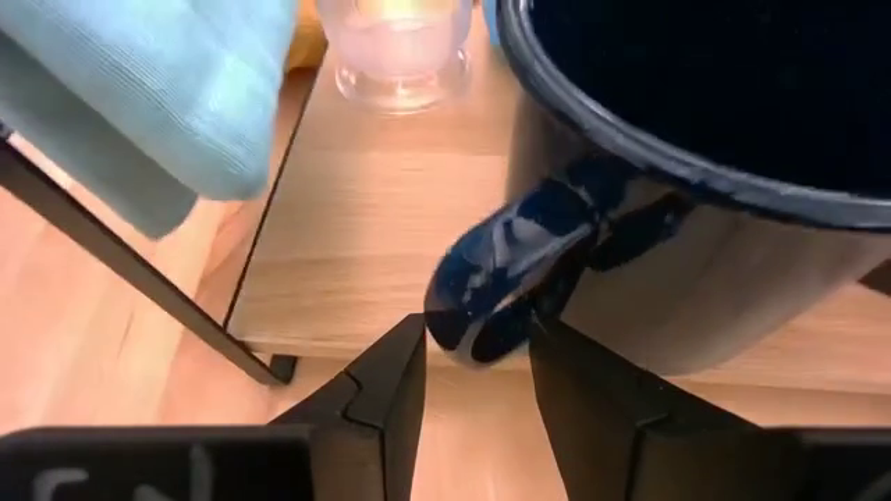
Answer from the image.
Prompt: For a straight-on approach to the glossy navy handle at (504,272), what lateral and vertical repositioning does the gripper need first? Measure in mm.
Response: The gripper is lined up with the glossy navy handle at (504,272) once it moves 3 millimetres to the right and 19 millimetres up.

